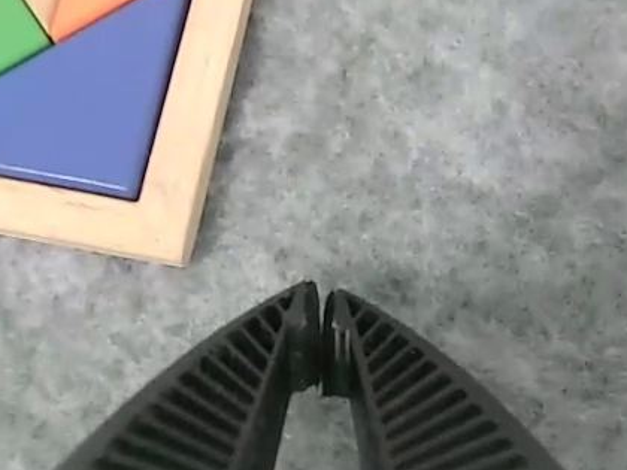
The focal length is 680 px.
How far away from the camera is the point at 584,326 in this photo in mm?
136

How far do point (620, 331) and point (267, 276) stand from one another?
0.237ft

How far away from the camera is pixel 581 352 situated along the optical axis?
0.136 m

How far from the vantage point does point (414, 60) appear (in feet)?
0.478

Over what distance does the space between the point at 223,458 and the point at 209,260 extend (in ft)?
0.184

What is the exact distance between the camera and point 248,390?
0.334 ft

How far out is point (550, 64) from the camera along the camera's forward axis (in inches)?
5.70

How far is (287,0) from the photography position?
0.486 feet

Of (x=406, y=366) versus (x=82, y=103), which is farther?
(x=82, y=103)

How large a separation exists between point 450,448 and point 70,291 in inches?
3.32

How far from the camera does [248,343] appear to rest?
11.2 centimetres

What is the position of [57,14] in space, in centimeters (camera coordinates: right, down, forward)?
(-5.3, -4.5, 14.0)

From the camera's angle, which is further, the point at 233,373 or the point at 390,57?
the point at 390,57

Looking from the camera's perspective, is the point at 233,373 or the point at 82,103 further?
the point at 82,103

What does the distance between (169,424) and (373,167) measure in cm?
6.9

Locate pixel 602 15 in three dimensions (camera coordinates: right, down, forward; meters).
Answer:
(0.065, -0.049, 0.146)

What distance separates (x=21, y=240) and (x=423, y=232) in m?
0.082

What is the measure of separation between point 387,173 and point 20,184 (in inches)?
2.88

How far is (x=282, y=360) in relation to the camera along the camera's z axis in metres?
0.111

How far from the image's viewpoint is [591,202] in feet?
0.460

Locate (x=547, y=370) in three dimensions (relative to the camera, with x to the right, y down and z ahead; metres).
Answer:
(0.047, 0.027, 0.135)
